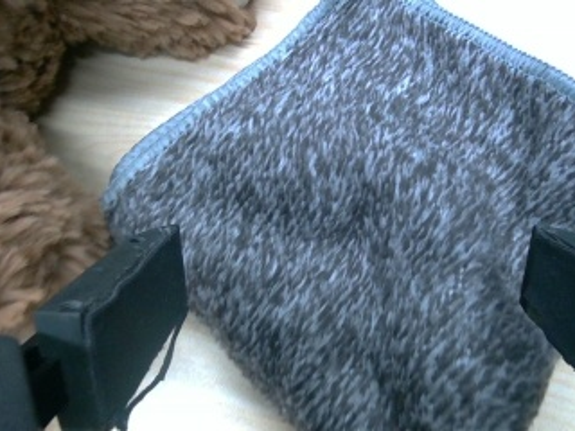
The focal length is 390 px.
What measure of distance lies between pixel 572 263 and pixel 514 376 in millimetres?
34

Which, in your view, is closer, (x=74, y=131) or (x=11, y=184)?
(x=11, y=184)

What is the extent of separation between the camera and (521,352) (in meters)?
0.09

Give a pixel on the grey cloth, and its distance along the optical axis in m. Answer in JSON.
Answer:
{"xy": [406, 223], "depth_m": 0.116}

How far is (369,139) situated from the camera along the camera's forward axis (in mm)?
127

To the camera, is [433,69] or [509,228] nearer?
[509,228]

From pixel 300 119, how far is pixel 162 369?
9.1 cm

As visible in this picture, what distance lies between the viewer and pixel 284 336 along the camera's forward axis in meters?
0.11

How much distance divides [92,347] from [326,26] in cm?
13.3

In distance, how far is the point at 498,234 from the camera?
11.1 centimetres

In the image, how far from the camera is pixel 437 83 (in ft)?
0.45

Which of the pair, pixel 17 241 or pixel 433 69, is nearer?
pixel 17 241

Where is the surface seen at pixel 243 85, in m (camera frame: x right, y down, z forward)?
(-0.015, -0.045, 0.136)

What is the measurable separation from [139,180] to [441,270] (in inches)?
3.51

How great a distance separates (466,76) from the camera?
13.5 cm

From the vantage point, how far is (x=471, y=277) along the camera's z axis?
0.358ft

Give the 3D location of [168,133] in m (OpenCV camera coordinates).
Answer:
(-0.037, -0.026, 0.126)

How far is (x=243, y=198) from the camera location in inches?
4.81
